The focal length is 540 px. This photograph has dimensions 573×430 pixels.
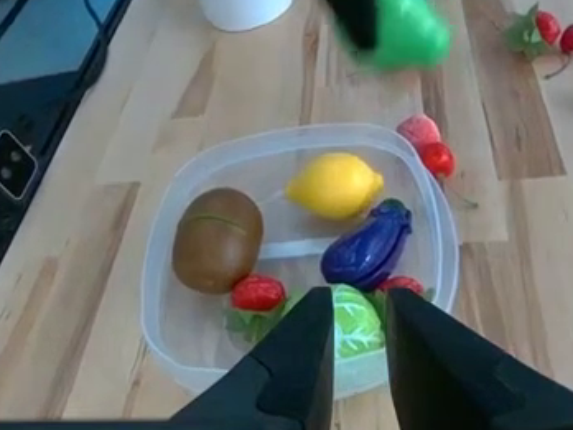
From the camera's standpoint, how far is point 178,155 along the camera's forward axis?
0.437 m

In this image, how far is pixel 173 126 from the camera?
462 millimetres

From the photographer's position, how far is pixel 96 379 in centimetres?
32.5

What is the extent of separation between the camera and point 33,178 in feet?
1.465

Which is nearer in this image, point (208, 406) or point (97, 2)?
point (208, 406)

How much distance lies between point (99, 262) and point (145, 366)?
0.096m

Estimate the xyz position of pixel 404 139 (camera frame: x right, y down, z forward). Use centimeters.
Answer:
(7.5, -4.8, 33.8)

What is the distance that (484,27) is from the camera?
453 millimetres

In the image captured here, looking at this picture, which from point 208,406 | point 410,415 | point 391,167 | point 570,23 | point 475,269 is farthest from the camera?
point 570,23

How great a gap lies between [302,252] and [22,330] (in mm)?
192

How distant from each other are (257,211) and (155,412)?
0.422 ft

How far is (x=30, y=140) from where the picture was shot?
0.476 m

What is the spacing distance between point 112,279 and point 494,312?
24.7 cm

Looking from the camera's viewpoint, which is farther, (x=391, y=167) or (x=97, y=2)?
(x=97, y=2)

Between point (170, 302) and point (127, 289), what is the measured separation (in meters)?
0.035

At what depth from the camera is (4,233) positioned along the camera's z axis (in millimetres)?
422

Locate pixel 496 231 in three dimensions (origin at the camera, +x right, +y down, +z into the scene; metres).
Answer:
(0.130, 0.010, 0.324)

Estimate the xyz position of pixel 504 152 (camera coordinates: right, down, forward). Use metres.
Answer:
(0.151, -0.043, 0.362)

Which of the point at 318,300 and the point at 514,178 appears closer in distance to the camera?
the point at 318,300

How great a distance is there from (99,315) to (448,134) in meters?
0.271

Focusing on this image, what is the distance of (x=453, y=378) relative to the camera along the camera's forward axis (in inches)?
2.62

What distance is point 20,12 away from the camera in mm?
2572

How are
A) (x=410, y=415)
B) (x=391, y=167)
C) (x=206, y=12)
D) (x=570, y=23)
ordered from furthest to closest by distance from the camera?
(x=206, y=12)
(x=570, y=23)
(x=391, y=167)
(x=410, y=415)
